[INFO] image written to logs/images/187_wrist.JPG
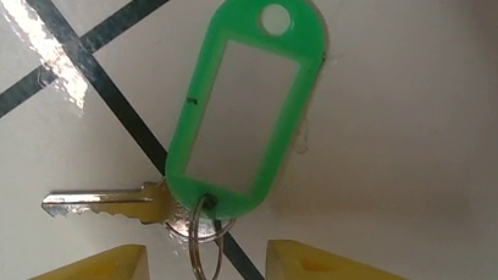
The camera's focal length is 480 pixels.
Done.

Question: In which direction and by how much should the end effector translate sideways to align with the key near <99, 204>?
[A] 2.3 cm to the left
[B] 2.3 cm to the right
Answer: A

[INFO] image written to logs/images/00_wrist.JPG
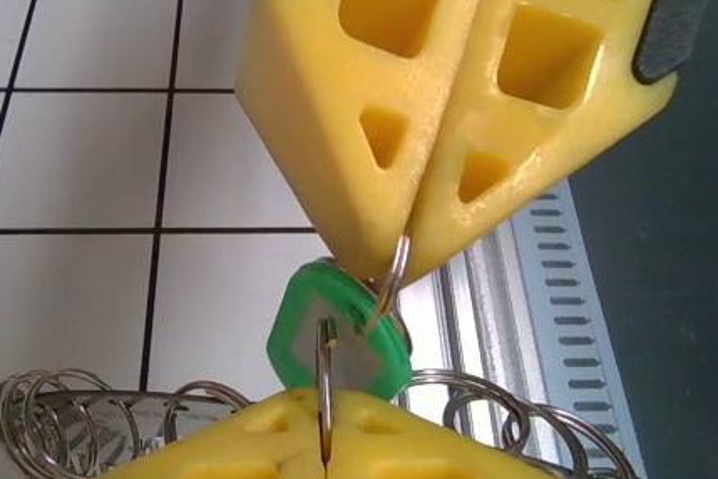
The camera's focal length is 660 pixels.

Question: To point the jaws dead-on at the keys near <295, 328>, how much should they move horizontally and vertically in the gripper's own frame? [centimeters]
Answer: 0.4 cm to the left / 0.1 cm up

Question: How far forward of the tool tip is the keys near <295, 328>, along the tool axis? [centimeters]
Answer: 2.1 cm

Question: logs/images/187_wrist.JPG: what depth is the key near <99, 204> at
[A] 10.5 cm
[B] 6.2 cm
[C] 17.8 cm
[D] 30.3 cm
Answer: A

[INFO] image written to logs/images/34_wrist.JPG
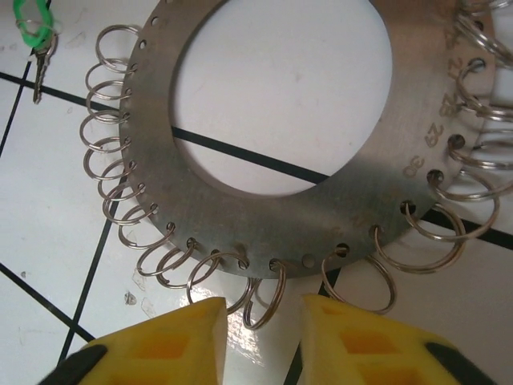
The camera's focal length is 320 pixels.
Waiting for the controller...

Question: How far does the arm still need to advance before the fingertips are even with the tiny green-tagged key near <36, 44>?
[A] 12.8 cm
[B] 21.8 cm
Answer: A

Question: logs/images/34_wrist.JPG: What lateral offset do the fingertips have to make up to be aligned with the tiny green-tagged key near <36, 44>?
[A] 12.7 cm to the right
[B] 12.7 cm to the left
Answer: B

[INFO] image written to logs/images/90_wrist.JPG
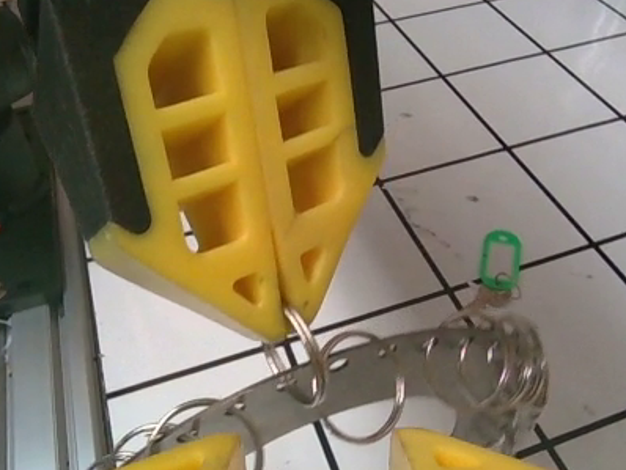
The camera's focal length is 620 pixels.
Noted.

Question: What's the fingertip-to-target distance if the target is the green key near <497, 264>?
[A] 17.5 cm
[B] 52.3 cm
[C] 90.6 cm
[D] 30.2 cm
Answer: D

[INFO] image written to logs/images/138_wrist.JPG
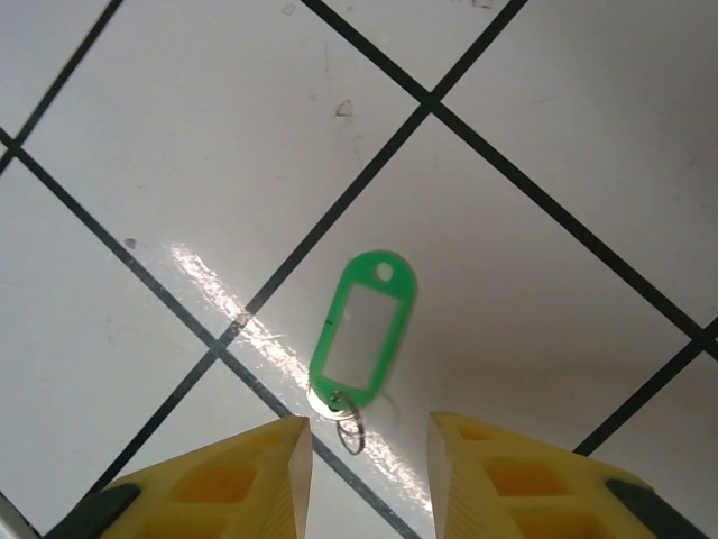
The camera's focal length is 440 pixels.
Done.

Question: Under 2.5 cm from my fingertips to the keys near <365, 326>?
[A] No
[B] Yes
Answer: A

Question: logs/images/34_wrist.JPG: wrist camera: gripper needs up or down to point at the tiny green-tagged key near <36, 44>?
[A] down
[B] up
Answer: B

